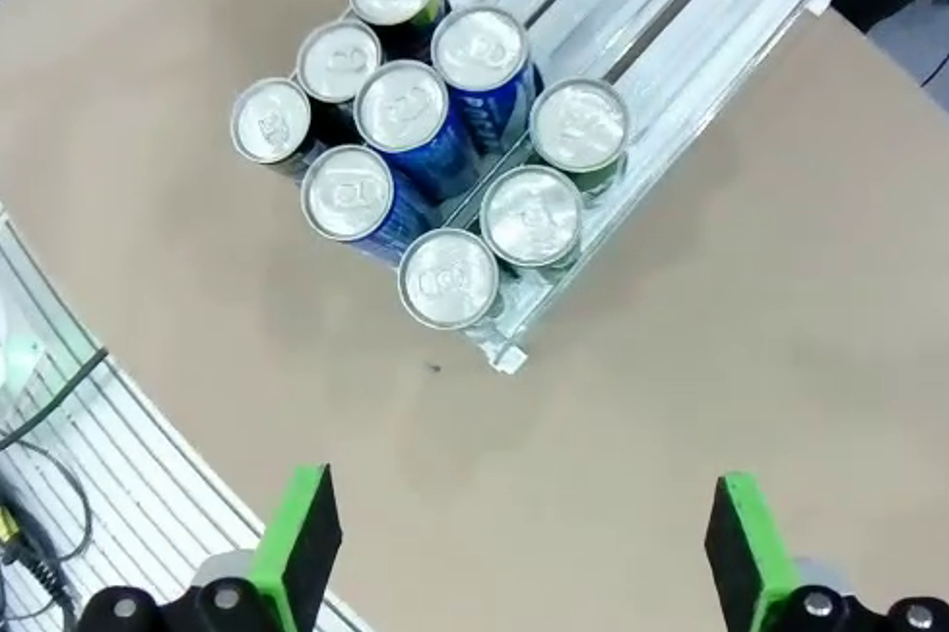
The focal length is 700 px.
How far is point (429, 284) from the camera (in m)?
0.353
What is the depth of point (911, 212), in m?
0.461
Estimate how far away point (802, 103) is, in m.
0.474
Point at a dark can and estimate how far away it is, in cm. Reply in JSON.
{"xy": [406, 115], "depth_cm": 35.9}
